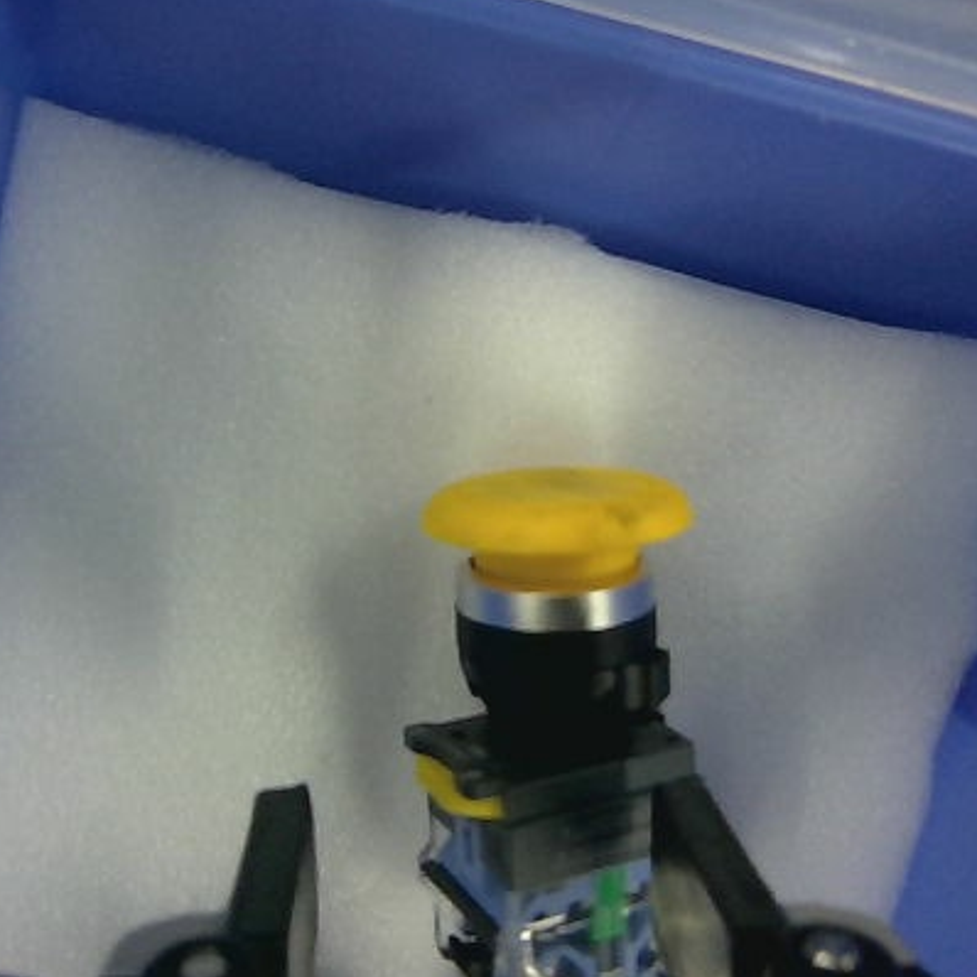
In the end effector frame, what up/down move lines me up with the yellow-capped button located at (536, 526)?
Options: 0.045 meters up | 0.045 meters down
0.045 meters up

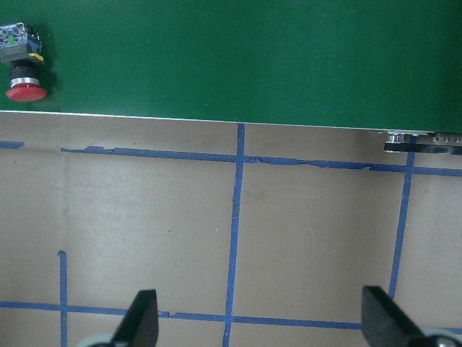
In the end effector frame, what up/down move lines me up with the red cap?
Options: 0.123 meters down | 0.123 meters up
0.123 meters up

